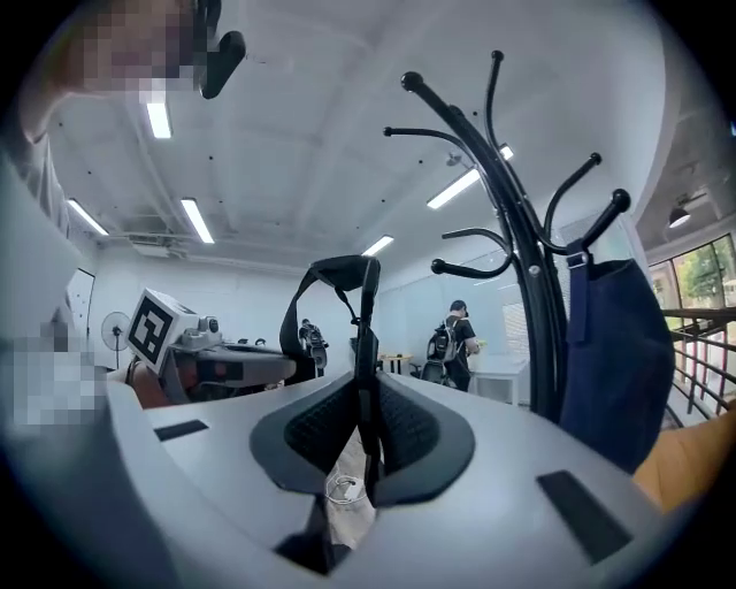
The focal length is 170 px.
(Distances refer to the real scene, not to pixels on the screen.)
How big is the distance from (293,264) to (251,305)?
1.413 metres

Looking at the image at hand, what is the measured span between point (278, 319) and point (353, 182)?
336.5 centimetres

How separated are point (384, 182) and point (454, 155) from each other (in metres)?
1.625

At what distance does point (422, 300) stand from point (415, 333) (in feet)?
2.408

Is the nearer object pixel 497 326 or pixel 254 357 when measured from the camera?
pixel 254 357

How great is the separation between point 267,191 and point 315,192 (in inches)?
35.21

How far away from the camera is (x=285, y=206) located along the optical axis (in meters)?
3.093

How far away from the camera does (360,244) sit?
4.575 meters

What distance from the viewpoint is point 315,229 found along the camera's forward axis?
395.0 centimetres

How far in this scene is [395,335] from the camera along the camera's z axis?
4.307 m

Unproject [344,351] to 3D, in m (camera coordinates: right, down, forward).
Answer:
(-0.654, 1.603, 4.416)

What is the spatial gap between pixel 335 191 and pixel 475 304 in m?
3.192

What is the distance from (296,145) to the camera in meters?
1.922

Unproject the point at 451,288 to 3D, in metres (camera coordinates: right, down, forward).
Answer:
(1.571, -0.051, 3.137)

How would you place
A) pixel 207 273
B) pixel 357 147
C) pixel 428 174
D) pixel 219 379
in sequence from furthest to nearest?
pixel 207 273 → pixel 428 174 → pixel 357 147 → pixel 219 379

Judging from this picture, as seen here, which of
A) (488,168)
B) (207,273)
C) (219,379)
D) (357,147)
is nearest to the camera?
(219,379)

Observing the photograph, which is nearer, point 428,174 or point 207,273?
point 428,174

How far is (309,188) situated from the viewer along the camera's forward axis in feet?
9.022

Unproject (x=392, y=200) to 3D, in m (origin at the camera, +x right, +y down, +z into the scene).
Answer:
(0.460, -1.766, 3.161)

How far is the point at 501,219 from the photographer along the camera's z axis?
0.187m

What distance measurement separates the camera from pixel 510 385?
1994 mm

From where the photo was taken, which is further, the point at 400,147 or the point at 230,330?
the point at 230,330

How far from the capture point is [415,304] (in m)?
3.856
